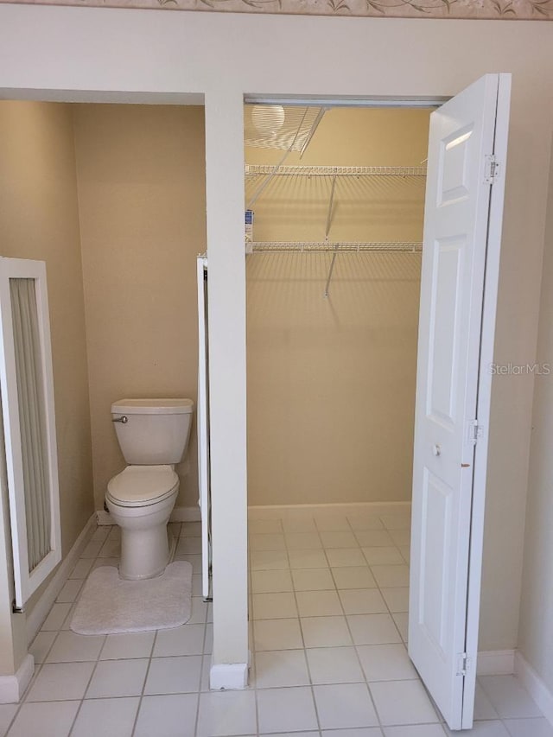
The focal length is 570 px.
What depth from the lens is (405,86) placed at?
1.86 metres

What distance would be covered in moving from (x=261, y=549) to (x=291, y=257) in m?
1.68

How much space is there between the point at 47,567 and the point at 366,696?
1.29m

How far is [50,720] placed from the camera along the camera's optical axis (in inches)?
76.0

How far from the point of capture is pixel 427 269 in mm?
1981

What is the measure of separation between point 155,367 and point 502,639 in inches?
88.1

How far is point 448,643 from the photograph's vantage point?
184 centimetres

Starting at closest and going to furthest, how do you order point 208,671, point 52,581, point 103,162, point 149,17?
point 149,17 < point 208,671 < point 52,581 < point 103,162

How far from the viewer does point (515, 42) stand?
187 centimetres

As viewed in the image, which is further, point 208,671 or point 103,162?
point 103,162

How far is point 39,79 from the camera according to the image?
178cm

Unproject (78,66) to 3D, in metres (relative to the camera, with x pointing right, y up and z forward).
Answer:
(-0.62, 0.95, 1.78)

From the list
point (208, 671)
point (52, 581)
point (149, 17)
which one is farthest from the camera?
point (52, 581)

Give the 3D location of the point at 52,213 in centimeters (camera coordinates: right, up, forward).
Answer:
(-108, 75, 275)

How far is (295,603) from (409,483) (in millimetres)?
1260

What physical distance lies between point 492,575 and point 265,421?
1.65m

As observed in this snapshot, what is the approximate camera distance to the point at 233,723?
75.7 inches

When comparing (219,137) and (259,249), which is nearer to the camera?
(219,137)

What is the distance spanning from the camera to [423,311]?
6.58 feet

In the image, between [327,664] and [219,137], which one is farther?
[327,664]

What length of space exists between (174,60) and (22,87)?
48 cm

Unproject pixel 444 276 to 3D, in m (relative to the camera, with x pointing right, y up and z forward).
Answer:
(0.54, 0.30, 1.84)

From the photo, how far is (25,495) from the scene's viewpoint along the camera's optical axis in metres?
2.11
